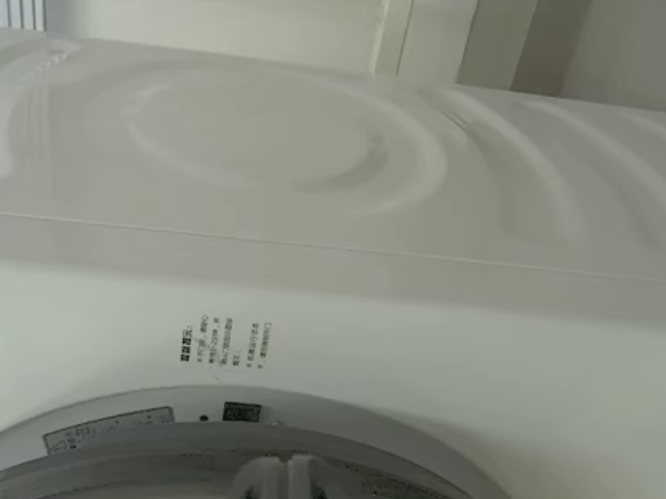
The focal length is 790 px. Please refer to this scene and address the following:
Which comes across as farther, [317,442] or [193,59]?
[193,59]

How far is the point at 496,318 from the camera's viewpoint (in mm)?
406

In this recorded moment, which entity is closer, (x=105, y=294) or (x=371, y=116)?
(x=105, y=294)

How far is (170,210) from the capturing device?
0.438 m

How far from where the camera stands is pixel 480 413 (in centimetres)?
43.7

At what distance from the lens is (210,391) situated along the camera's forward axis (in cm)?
40.5

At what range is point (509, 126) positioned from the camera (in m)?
0.656

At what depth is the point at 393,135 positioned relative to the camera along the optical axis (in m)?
0.599

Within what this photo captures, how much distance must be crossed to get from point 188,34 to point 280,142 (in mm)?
617

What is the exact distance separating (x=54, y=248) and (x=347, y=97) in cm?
33.7

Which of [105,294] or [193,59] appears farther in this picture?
[193,59]

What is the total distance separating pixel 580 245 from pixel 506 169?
0.109 metres

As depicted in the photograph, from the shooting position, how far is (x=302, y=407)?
16.28 inches

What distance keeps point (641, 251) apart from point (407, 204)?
14.1 centimetres

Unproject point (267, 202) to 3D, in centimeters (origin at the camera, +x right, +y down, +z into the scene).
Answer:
(-4.0, -2.7, 46.4)

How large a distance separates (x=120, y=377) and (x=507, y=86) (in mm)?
813

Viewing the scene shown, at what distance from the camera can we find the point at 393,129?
61.2cm

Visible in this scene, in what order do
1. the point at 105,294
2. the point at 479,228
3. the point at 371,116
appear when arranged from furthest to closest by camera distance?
the point at 371,116, the point at 479,228, the point at 105,294

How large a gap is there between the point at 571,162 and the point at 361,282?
0.265m

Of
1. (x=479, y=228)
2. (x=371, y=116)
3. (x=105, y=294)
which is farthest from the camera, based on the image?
(x=371, y=116)

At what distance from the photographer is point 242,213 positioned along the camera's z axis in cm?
44.9

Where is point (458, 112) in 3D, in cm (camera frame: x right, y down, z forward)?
(10.0, -11.0, 67.0)

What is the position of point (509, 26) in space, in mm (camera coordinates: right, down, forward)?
(226, -287, 1083)
